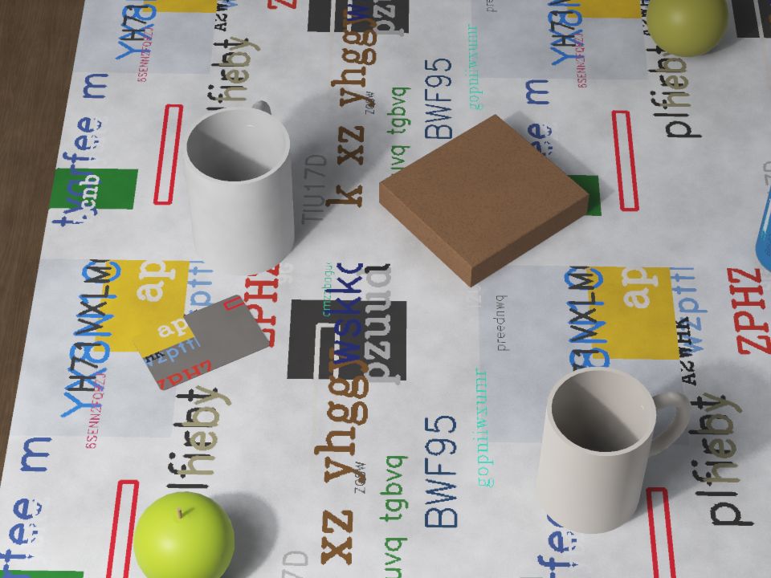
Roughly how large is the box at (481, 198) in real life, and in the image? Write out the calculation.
Actual size ≈ 12.0 cm
Edges: (418, 239), (546, 157)
Size in the image = √((546 − 418)² + (239 − 157)²) = 152 px
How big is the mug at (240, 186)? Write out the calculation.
Actual size ≈ 12.5 cm
Edges: (231, 107), (251, 274)
Size in the image = √((251 − 231)² + (274 − 107)²) = 168 px
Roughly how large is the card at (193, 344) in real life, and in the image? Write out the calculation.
Actual size ≈ 8.5 cm
Edges: (146, 364), (254, 319)
Size in the image = √((254 − 146)² + (364 − 319)²) = 117 px
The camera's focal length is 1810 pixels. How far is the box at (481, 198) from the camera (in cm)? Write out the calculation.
Depth = focal length × actual size / size in the image = 1810 × 12.0 / 152 = 142.9 cm
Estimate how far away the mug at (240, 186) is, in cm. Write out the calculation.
Depth = focal length × actual size / size in the image = 1810 × 12.5 / 168 = 134.7 cm
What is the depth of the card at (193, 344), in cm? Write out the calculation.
Depth = focal length × actual size / size in the image = 1810 × 8.5 / 117 = 131.5 cm
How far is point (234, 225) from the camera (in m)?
1.300
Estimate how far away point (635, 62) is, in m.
1.489
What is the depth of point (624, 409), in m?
1.196
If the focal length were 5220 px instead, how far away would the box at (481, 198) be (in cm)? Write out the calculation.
Depth = focal length × actual size / size in the image = 5220 × 12.0 / 152 = 412.1 cm
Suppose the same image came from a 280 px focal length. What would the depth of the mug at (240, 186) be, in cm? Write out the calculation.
Depth = focal length × actual size / size in the image = 280 × 12.5 / 168 = 20.8 cm
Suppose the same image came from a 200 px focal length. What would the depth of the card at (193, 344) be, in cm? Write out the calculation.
Depth = focal length × actual size / size in the image = 200 × 8.5 / 117 = 14.5 cm
